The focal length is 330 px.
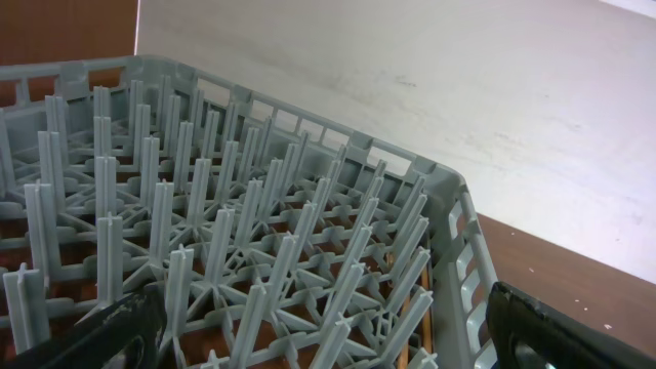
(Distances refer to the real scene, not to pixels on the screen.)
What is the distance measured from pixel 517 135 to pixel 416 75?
197 mm

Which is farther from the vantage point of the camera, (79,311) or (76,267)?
(76,267)

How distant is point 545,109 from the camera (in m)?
0.529

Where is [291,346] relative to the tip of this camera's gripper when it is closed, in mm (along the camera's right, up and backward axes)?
(-28, -92, -163)

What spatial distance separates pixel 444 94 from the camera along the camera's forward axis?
559 millimetres

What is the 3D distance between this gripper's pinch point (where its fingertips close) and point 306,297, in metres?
0.225

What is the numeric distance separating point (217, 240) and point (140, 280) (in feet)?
0.247

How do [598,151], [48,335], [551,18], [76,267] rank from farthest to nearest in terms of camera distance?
[598,151]
[551,18]
[76,267]
[48,335]

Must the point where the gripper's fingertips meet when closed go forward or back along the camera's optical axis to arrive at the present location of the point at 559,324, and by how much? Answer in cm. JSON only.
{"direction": "back", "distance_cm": 2.7}

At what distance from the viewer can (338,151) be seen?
49.2cm

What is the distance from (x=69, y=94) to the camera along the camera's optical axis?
15.08 inches

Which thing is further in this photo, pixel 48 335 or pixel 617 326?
pixel 617 326

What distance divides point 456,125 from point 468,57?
0.361 ft

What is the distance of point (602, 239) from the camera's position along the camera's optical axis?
58.9 centimetres

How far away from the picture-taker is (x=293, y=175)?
18.71 inches

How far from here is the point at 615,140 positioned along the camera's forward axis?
20.56 inches

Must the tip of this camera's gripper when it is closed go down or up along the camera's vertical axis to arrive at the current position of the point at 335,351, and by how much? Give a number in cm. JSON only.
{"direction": "down", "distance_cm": 6.9}

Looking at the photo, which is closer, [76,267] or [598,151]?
[76,267]

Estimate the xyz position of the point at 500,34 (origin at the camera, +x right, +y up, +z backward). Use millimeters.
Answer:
(263, 231, -504)

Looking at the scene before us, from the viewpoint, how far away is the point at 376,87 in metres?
0.581

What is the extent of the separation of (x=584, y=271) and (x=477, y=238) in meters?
0.381

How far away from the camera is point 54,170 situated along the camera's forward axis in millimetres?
292

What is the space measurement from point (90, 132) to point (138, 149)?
79mm

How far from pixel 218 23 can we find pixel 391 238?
1.613ft

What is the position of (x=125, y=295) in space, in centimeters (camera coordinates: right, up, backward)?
(-15.8, -8.6, -25.6)

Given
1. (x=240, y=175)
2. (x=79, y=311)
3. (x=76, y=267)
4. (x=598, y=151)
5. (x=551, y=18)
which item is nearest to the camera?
(x=79, y=311)

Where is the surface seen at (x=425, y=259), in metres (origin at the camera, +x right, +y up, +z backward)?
(0.083, -0.063, -0.283)
